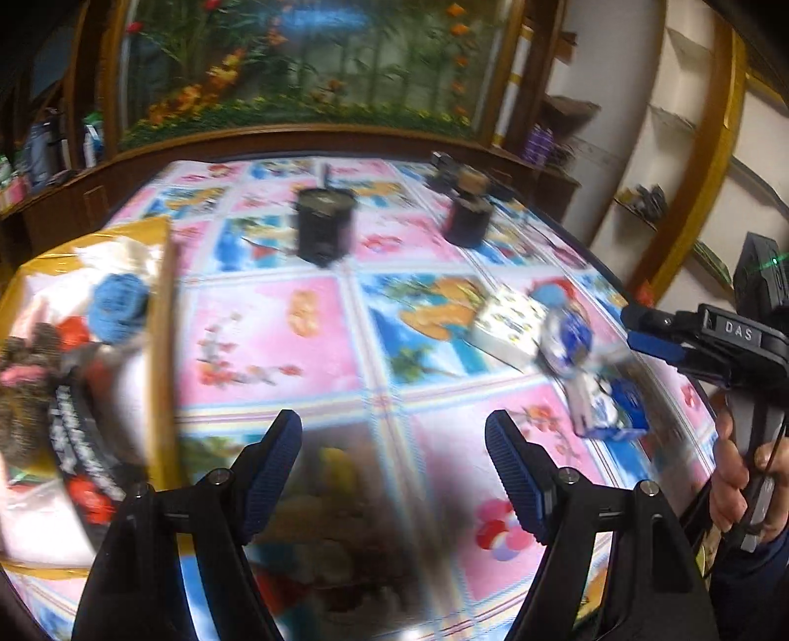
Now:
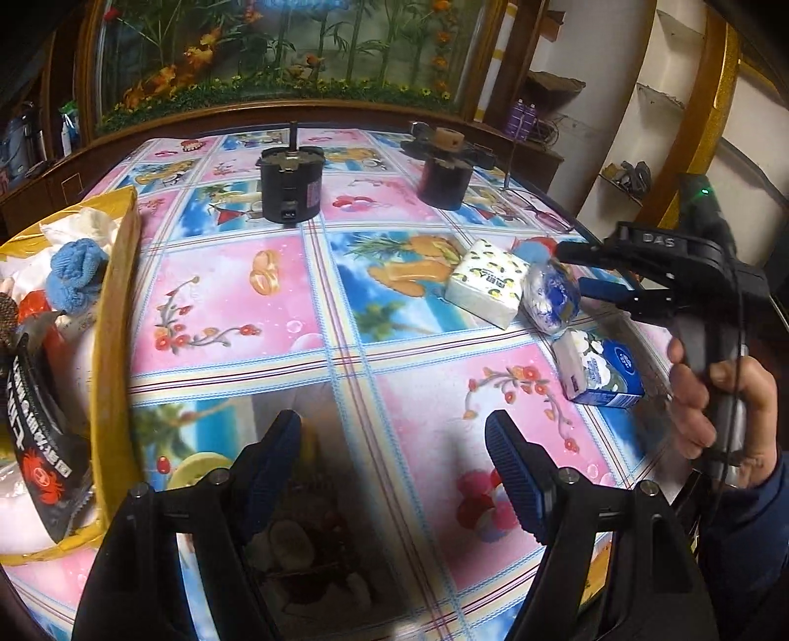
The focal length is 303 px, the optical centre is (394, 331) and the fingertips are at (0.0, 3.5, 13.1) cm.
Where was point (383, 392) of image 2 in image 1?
[415, 431]
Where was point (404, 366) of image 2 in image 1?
[434, 407]
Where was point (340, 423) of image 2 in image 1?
[377, 458]
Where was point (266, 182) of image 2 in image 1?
[301, 223]
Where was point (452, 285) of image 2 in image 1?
[475, 330]
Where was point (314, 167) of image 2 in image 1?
[348, 211]
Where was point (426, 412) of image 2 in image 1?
[452, 449]
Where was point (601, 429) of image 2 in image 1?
[606, 462]
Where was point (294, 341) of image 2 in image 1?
[334, 382]
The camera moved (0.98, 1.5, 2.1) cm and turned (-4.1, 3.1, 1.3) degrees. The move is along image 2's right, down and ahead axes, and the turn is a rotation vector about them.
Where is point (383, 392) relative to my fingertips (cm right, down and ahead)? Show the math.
Same point in image 1: (415, 431)
Lens distortion: too large to triangulate
Depth by eye ≈ 16.2 cm
Right of the camera = (x - centre x) × depth / focal length = (383 - 394) × 16.2 / 303 = -0.6 cm
Down from the camera = (y - centre y) × depth / focal length = (392 - 331) × 16.2 / 303 = 3.3 cm
Offset = (right, down, depth) - fingertips = (-0.6, 3.3, 16.2) - (0.0, 3.5, 13.1) = (-0.6, -0.2, 3.1) cm
Is that point where the fingertips would close? no
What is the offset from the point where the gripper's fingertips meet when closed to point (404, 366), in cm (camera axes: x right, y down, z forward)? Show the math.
Same point in image 1: (434, 407)
Lens distortion: too large to triangulate
Depth by eye ≈ 17.7 cm
Right of the camera = (x - centre x) × depth / focal length = (404 - 394) × 17.7 / 303 = 0.6 cm
Down from the camera = (y - centre y) × depth / focal length = (366 - 331) × 17.7 / 303 = 2.0 cm
Offset = (right, down, depth) - fingertips = (0.6, 2.0, 17.7) - (0.0, 3.5, 13.1) = (0.6, -1.5, 4.6) cm
Is that point where the fingertips would close? no
